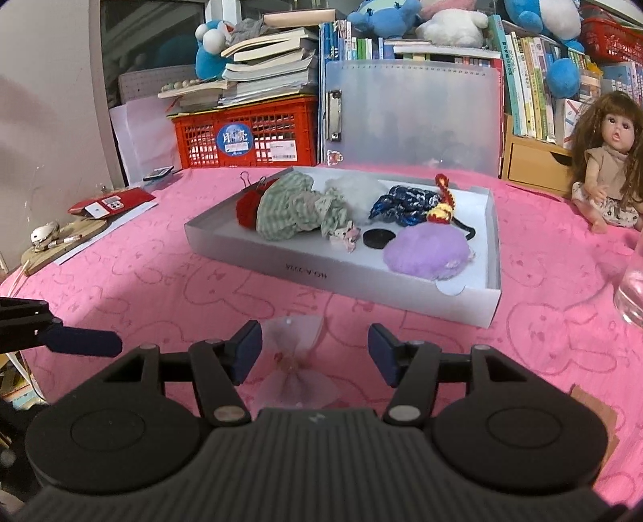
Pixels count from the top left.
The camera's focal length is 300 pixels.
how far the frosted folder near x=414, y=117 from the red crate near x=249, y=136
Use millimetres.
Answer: Around 346 millimetres.
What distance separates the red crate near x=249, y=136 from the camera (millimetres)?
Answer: Around 605 millimetres.
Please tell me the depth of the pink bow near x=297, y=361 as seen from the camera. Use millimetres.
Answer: Around 184 millimetres.
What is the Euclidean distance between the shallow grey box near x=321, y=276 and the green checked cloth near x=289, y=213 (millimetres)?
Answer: Around 95 millimetres.
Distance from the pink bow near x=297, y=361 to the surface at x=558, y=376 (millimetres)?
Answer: Around 181 millimetres.
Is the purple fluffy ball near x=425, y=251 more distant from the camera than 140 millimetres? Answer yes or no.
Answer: Yes.
